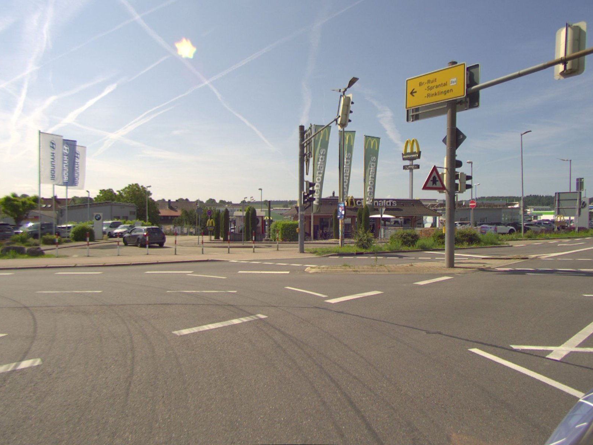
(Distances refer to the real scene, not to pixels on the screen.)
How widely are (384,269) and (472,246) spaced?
11901 mm

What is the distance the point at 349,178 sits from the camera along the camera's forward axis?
101 ft

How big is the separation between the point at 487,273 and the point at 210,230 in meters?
25.4

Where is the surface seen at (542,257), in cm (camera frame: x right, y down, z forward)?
(970, 131, 1454)

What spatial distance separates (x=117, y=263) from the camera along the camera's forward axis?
48.7ft

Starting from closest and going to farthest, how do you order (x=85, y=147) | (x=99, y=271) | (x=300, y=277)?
(x=300, y=277)
(x=99, y=271)
(x=85, y=147)

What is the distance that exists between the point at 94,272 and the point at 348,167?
2238 cm

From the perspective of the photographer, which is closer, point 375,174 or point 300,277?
point 300,277

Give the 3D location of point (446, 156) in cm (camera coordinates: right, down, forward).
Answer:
(483, -204, 1185)

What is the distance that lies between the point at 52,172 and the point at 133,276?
71.2 feet

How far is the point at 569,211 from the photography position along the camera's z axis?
37515 mm

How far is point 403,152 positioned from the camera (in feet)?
190

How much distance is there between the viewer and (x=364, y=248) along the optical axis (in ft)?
63.4

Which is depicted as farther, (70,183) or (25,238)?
(70,183)

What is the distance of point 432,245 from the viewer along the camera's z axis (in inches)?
778

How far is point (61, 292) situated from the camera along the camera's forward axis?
846cm

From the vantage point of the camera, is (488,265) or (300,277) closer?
(300,277)

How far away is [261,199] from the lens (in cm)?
5737

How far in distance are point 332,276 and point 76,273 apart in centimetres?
838

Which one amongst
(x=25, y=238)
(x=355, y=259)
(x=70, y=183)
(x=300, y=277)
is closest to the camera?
(x=300, y=277)

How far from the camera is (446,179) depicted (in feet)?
38.9

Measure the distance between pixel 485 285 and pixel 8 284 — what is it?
12.3 meters

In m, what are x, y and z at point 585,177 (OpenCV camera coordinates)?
(28.60, -4.34, 36.45)
